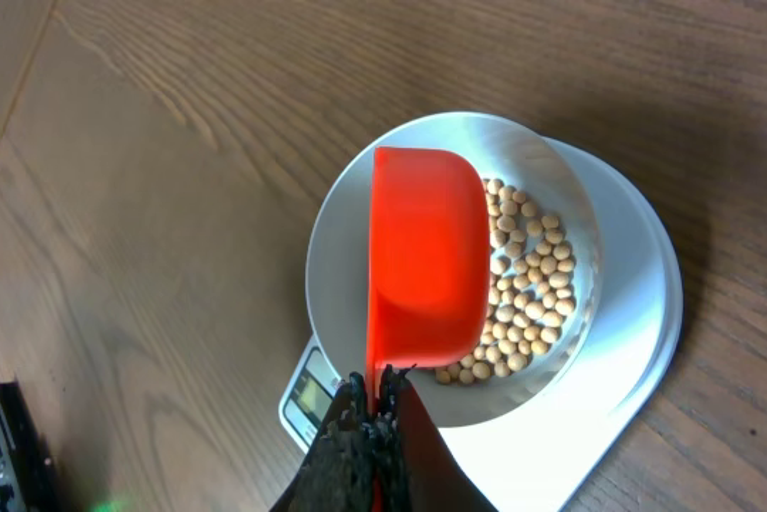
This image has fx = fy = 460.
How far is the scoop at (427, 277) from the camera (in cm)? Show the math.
True size ~ 5.0 cm
Edges: (425, 366), (432, 150)
Apparent size = sqrt((432 - 425)**2 + (366 - 150)**2) = 216 px
Distance from the camera = focal length * true size / apparent size = 460 * 5.0 / 216 = 10.6 cm
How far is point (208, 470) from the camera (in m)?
0.342
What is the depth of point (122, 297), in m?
0.443
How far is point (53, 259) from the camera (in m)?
0.541
